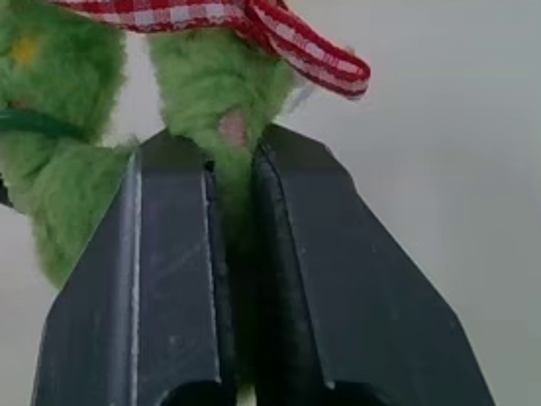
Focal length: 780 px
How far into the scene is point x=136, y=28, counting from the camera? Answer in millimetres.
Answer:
~95 mm
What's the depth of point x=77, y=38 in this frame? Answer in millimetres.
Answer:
~114 mm
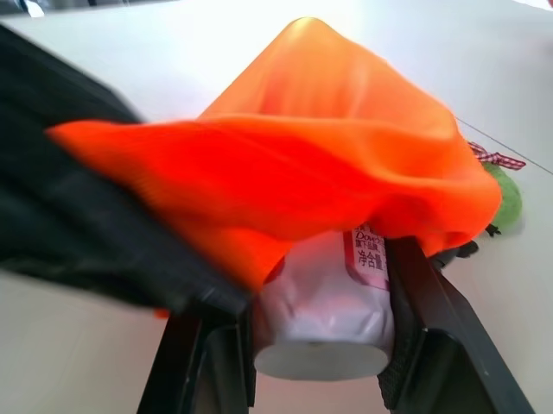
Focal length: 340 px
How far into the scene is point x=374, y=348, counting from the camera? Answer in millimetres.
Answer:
~61 mm
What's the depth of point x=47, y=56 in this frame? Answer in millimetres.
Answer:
~60 mm
